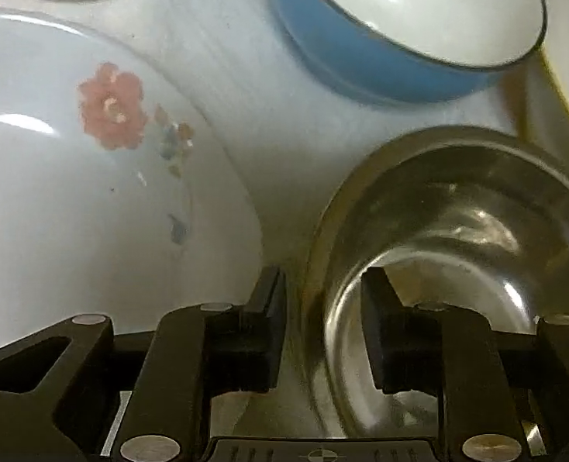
distance the point at (104, 360) and the point at (561, 363)
In cm, please. Reply in plain English.
Answer: ~7.2 cm
distance the point at (529, 5) and the point at (153, 356)
In cm, please. Reply in plain English.
Answer: ~25.5 cm
distance the point at (94, 298) and the point at (369, 60)
In cm, please. Reply in plain English.
Answer: ~13.8 cm
nearer the camera? the point at (94, 298) or the point at (104, 360)
Reply in plain English.
Answer: Going with the point at (104, 360).
What is the distance between the camera and the point at (369, 60) (cm)? Reply in plain English.
Answer: I'd estimate 21.8 cm.
Of the point at (529, 5) and the point at (561, 363), which sits deeper in the scene? Reply in plain English.
Answer: The point at (529, 5) is the more distant one.
From this vantage point, how far off is the point at (465, 413) (cm)? Reply in plain English.
Answer: 7.0 cm or so.
